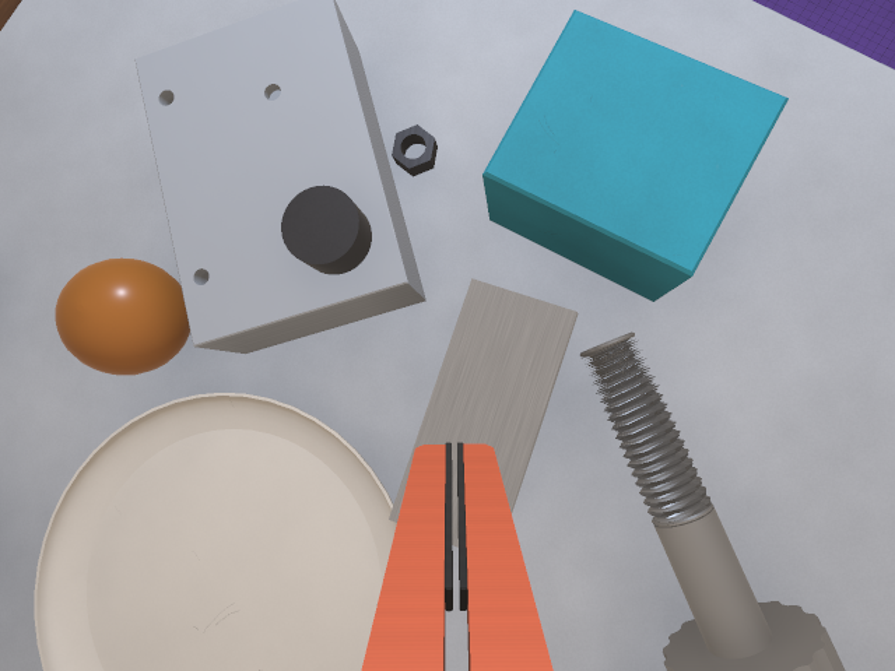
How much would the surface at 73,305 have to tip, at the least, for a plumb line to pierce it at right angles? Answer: Roughly 10 degrees.
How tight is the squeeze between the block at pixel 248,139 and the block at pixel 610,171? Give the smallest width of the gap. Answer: Roughly 0.033 m.
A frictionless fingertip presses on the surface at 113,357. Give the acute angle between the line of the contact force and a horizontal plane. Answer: Roughly 37 degrees.
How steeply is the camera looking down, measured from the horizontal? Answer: Roughly 80 degrees.
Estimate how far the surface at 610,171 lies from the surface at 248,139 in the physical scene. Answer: Roughly 0.126 m.
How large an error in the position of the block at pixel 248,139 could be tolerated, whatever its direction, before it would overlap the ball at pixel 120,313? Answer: Roughly 0.010 m.
